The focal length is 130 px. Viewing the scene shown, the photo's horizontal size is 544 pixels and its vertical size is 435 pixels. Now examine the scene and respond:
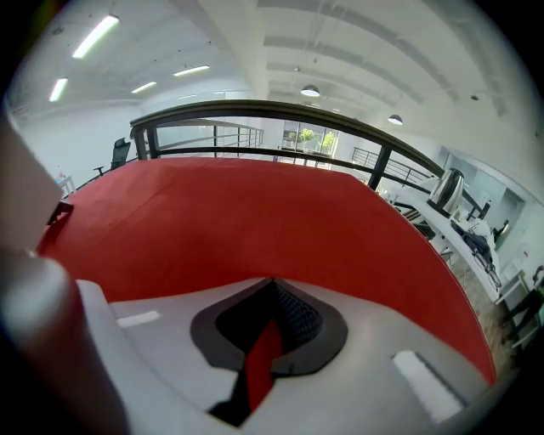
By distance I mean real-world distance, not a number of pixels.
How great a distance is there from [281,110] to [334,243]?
1.999ft

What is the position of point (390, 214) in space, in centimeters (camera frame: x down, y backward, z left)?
(-0.2, -26.1, -29.7)

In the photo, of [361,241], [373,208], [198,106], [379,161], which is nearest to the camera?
[361,241]

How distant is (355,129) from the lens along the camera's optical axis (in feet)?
1.682

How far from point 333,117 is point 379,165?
414mm

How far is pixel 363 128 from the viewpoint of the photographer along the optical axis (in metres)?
0.502

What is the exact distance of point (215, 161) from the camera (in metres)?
0.466

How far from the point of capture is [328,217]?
201 millimetres

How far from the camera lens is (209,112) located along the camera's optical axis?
486mm

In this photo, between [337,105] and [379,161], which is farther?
[337,105]

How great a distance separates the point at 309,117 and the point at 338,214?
0.541 m

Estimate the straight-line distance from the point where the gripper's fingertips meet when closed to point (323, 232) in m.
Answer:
0.103

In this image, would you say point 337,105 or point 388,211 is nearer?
point 388,211

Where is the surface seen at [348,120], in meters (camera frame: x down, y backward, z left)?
(-0.464, -0.488, -0.366)

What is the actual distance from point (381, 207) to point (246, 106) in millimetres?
651

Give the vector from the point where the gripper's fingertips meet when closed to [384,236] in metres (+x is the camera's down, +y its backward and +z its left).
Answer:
(-0.018, -0.065, -0.189)

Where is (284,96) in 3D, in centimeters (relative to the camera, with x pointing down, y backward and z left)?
(-592.5, -503.4, -52.8)

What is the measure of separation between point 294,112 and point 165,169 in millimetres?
586

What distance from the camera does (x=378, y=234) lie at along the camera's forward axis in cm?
17.4

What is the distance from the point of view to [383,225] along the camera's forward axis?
200mm

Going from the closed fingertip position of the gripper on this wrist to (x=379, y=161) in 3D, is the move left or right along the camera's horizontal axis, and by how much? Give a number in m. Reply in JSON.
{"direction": "right", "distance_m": 0.645}

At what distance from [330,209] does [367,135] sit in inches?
25.21

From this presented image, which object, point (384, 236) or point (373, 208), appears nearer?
point (384, 236)

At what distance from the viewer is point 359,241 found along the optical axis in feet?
0.525

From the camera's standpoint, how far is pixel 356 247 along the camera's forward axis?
15.3 centimetres

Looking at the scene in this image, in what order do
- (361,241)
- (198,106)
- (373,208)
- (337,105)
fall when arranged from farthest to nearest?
1. (337,105)
2. (198,106)
3. (373,208)
4. (361,241)
